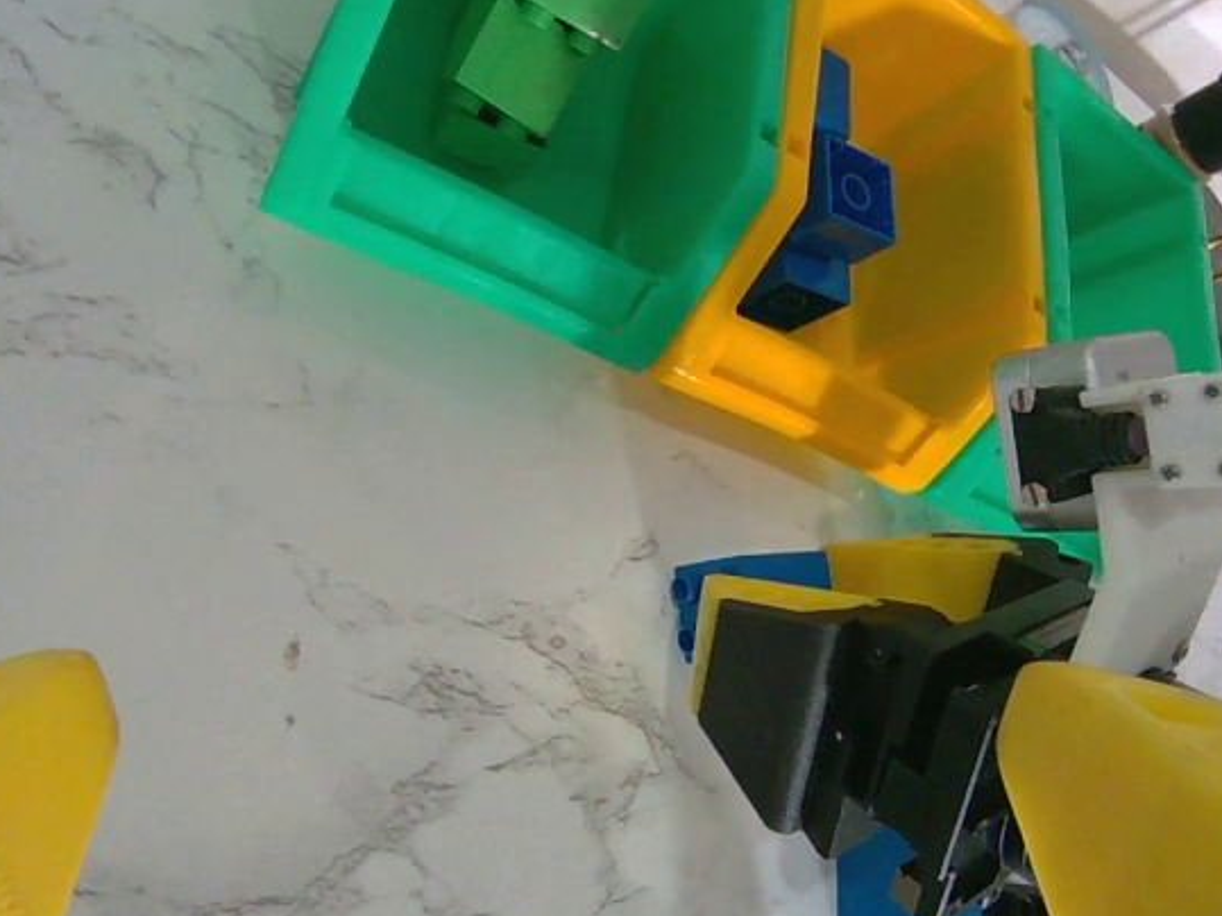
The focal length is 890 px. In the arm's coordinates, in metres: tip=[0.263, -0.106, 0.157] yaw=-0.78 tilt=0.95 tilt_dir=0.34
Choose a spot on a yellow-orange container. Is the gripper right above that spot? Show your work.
Yellow-orange container: at (855, 391)
Where the gripper would land: (236, 699)
Error right in the picture ≈ 0.174 m
Error up in the picture ≈ 0.101 m
Picture right, in the arm's axes = (cos(yaw), sin(yaw)) = (cos(-0.78), sin(-0.78)) = (0.711, -0.703)
Picture up, in the arm's axes = (-sin(yaw), cos(yaw)) = (0.703, 0.711)
Move = error right × picture right + error up × picture up = 0.174 × (0.711, -0.703) + 0.101 × (0.703, 0.711) = (0.195, -0.051) m
Goal = tip + move = (0.263, -0.106) + (0.195, -0.051) = (0.458, -0.157) m
Length of the move = √(0.195² + (-0.051)²) = 0.202 m
Lined up (within 0.02 m)? 0.202 ≥ 0.02, so no
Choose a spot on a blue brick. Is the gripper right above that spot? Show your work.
Blue brick: at (846, 221)
Where the gripper would land: (236, 699)
Error right in the picture ≈ 0.162 m
Error up in the picture ≈ 0.153 m
Picture right, in the arm's axes = (cos(yaw), sin(yaw)) = (cos(-0.78), sin(-0.78)) = (0.711, -0.703)
Picture up, in the arm's axes = (-sin(yaw), cos(yaw)) = (0.703, 0.711)
Move = error right × picture right + error up × picture up = 0.162 × (0.711, -0.703) + 0.153 × (0.703, 0.711) = (0.223, -0.005) m
Goal = tip + move = (0.263, -0.106) + (0.223, -0.005) = (0.486, -0.111) m
Length of the move = √(0.223² + (-0.005)²) = 0.223 m
Lined up (within 0.02 m)? 0.223 ≥ 0.02, so no
